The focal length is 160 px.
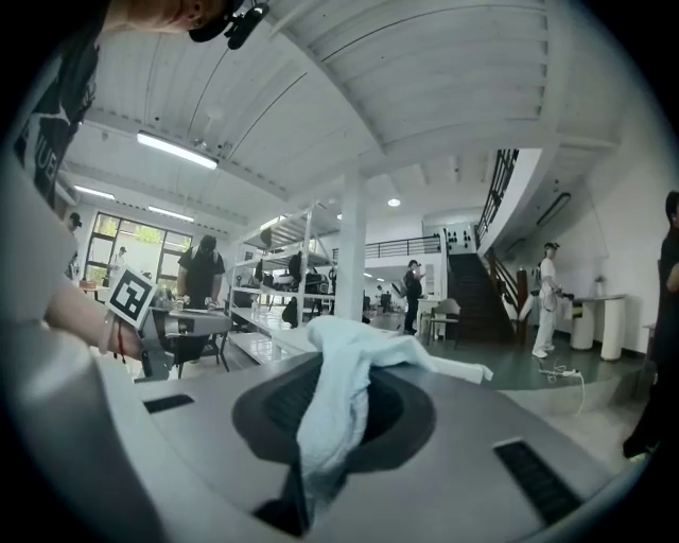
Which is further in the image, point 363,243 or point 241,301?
point 241,301

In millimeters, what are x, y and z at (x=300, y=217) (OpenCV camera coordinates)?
(-458, -588, 1667)

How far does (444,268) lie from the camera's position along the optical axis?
278.5 centimetres

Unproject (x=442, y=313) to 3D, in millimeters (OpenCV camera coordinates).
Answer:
(1768, 738, 2498)

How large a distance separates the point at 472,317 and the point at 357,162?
375.2cm

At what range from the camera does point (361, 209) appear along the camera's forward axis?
1809 millimetres

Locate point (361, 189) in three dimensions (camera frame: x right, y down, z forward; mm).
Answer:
(231, -1019, 1837)

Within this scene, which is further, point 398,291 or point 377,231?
point 377,231

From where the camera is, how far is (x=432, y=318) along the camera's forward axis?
2520mm

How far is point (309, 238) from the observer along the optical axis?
1.46 metres

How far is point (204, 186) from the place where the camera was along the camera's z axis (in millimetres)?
2322

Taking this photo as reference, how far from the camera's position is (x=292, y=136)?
1584 millimetres

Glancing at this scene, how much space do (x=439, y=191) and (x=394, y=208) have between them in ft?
7.05

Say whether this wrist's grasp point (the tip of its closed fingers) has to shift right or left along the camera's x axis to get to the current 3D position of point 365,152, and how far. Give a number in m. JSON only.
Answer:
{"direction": "right", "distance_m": 0.311}

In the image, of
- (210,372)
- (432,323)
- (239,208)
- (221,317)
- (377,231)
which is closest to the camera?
(221,317)

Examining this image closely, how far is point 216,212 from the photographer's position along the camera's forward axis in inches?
127.55

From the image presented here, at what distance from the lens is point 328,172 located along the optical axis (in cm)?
214.7

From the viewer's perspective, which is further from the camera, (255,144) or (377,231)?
(377,231)

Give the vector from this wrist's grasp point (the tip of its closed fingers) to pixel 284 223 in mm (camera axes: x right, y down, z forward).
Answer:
(-679, -629, 1686)

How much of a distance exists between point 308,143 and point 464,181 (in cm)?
682.6

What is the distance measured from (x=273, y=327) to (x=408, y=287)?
8.883 ft

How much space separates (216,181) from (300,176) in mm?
1659

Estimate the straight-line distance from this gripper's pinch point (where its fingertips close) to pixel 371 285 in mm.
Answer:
7276

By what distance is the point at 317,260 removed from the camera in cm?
182.0

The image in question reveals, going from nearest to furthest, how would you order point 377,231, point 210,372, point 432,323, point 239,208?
point 210,372, point 432,323, point 239,208, point 377,231

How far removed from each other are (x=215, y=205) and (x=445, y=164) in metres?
7.38

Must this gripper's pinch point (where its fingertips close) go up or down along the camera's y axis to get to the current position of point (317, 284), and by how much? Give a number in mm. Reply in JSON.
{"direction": "down", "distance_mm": 89}
